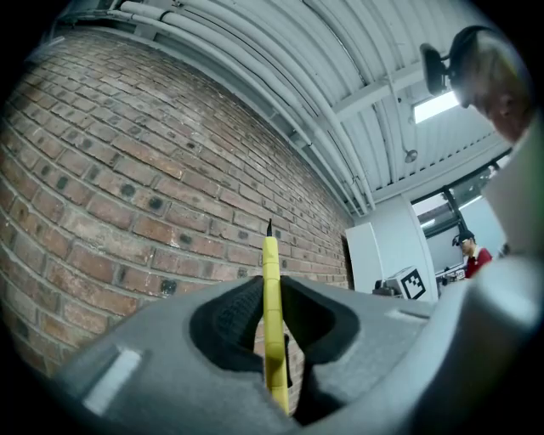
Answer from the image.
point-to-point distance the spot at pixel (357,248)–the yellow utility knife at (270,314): 1.269 metres.
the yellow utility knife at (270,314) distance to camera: 0.090 metres.
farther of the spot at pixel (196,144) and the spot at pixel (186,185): The spot at pixel (196,144).
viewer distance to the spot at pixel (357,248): 1.054 metres.
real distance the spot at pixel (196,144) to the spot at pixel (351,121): 1.581 metres.
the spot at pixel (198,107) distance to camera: 0.429 metres.
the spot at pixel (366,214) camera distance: 2.015 metres.
